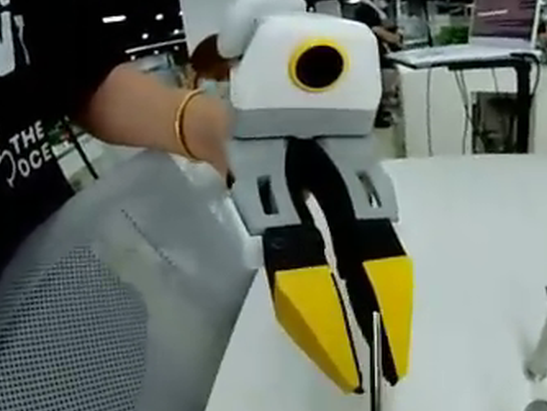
From the lens, pixel (523, 380) is about 162mm away.
Judging by eye, pixel (82, 295) is 239mm from the camera.
Between pixel (172, 362) and pixel (287, 171), the one more in the foreground is pixel (287, 171).
From the lens, pixel (100, 279) is about 256mm away.
Pixel (415, 194) appears at a camera distance of 428mm.
In this image, the depth of pixel (431, 77) is roughly 1754mm.
